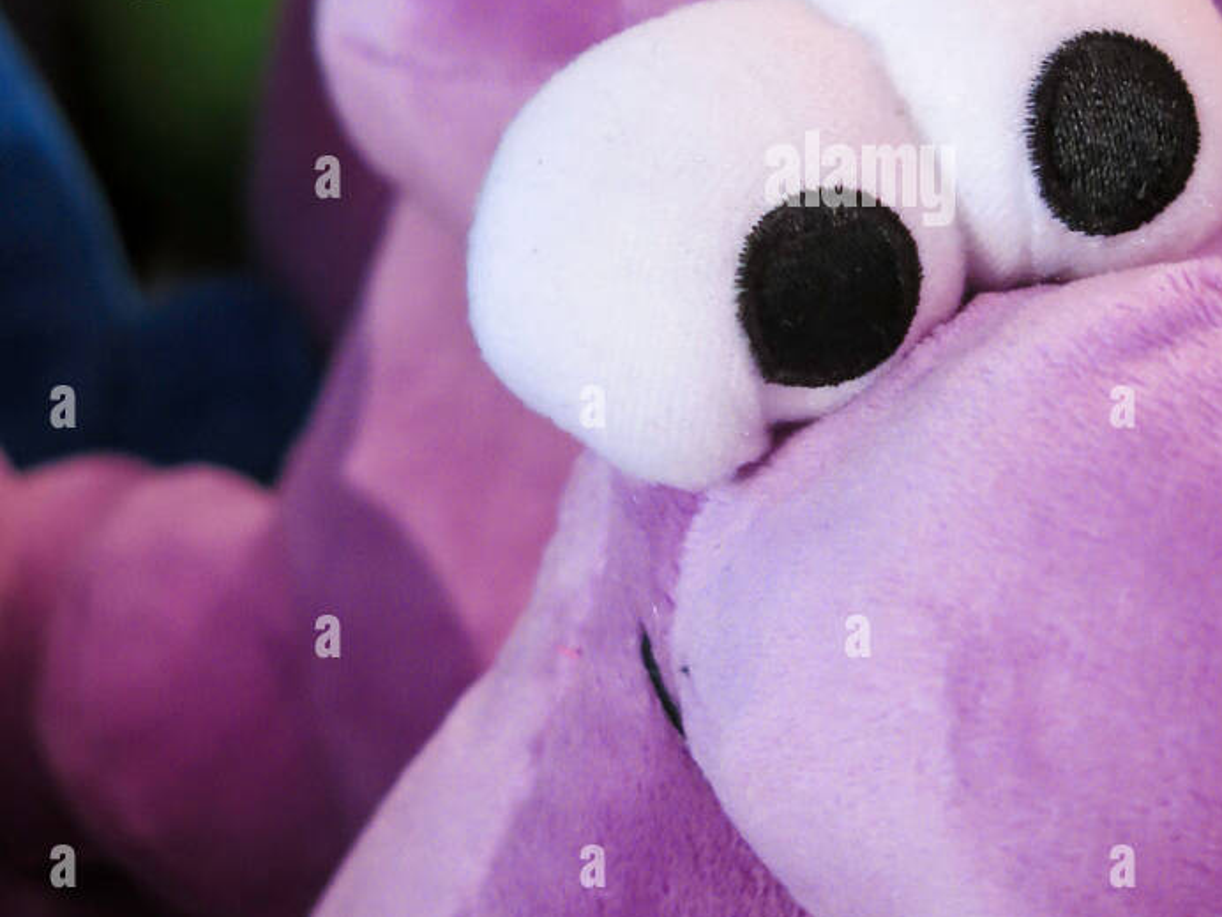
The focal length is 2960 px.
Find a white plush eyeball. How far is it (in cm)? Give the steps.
Position in the image: (709, 237)
Edges: (516, 394), (890, 85)
Size in pixels = sqrt((890 - 516)^2 + (394 - 85)^2) = 485 px
Real size: about 5.0 cm
Depth = focal length * real size / size in pixels = 2960 * 5.0 / 485 = 30.5 cm
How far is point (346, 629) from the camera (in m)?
0.435
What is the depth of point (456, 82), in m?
0.390
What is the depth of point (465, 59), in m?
0.389
